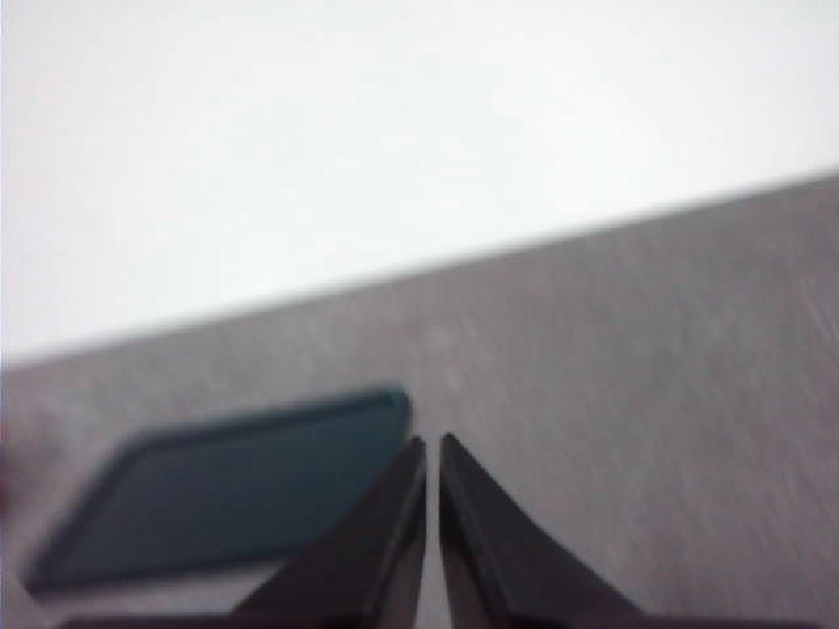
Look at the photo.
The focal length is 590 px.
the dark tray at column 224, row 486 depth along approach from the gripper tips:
25.6 centimetres.
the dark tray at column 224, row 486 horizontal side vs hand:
Left.
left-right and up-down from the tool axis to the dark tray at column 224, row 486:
Left: 15.1 centimetres / down: 20.5 centimetres.
